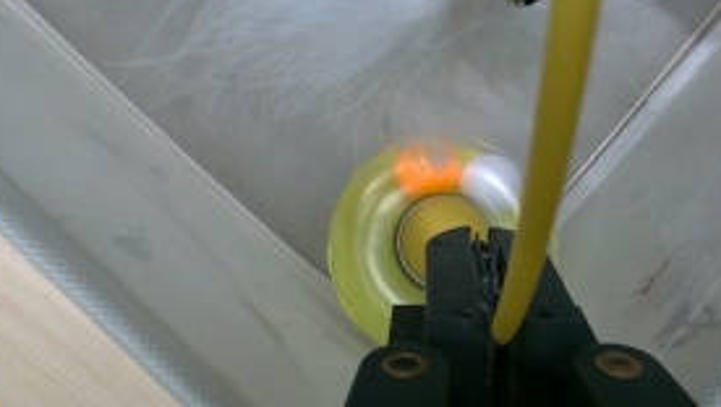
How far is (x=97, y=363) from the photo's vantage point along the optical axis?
0.30 m

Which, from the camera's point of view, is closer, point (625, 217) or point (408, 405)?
point (408, 405)

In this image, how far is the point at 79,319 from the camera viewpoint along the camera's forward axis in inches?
12.11

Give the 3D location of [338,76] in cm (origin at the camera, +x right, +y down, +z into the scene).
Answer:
(-1.0, -6.4, 29.5)

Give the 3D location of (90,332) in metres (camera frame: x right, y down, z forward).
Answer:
(-0.138, 0.067, 0.306)

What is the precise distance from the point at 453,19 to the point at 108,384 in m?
0.26

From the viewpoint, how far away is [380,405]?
66 mm

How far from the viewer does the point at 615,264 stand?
18.0 cm

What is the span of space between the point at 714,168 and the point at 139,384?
0.926ft

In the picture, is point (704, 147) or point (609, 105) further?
point (609, 105)

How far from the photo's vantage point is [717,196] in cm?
14.8

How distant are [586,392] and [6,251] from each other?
12.75 inches

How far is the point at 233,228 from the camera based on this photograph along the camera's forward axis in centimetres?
28.5

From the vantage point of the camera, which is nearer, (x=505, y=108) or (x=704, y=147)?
(x=704, y=147)

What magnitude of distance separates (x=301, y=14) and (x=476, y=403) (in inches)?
10.01

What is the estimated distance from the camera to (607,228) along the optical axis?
214 mm

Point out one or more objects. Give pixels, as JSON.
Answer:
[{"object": "yellow wand", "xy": [549, 123]}]

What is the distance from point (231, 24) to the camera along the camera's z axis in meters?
0.30
